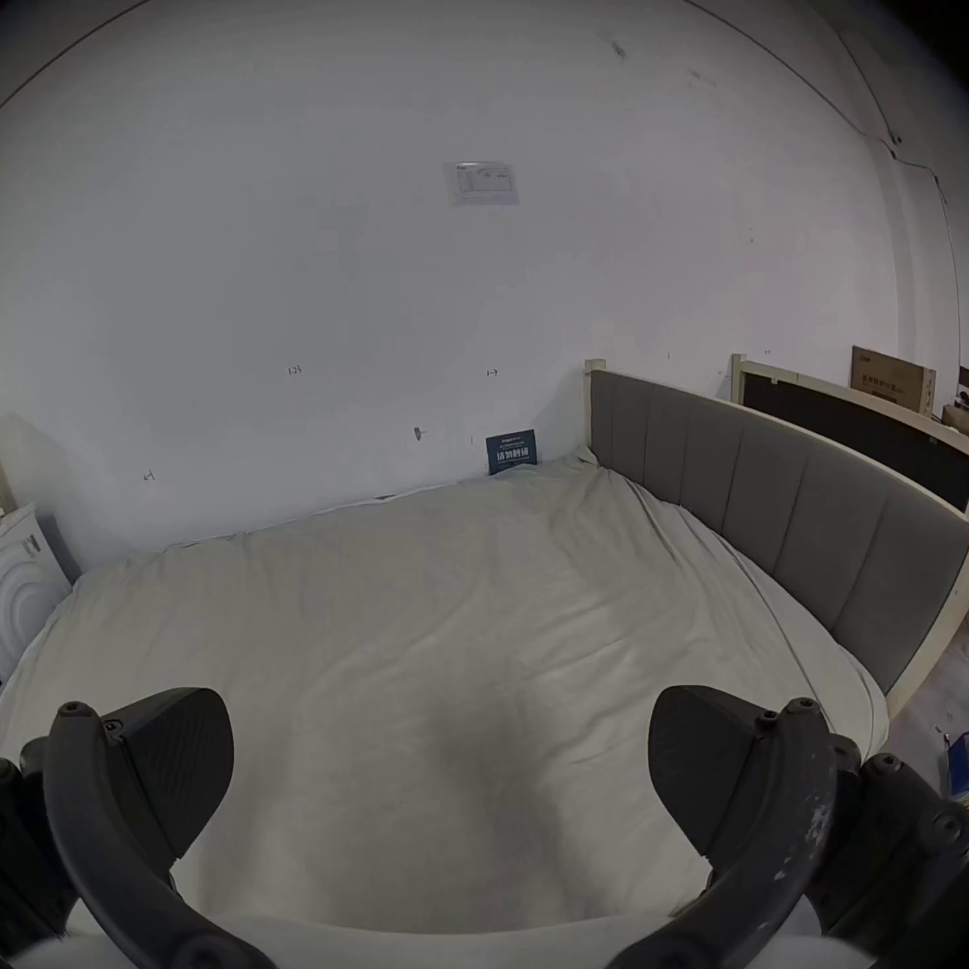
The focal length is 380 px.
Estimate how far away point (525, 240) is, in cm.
100.2
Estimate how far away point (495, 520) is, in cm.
96.9
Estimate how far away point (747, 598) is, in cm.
52.0
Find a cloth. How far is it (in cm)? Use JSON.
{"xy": [441, 671], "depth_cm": 56.8}
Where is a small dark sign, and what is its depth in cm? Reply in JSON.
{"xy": [517, 448], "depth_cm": 129.3}
